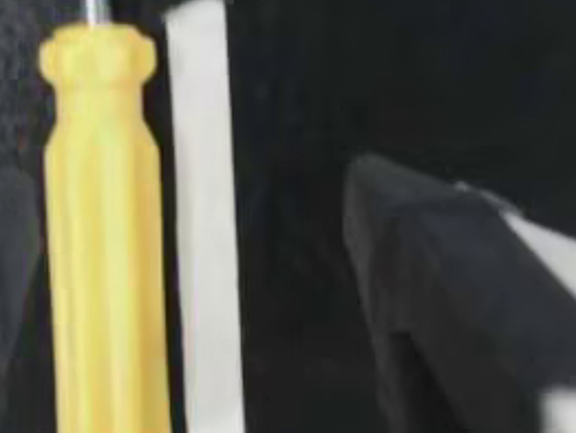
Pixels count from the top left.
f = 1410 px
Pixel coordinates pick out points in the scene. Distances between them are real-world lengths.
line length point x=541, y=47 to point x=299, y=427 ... 7 cm
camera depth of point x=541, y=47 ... 23 cm
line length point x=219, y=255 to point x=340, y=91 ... 3 cm
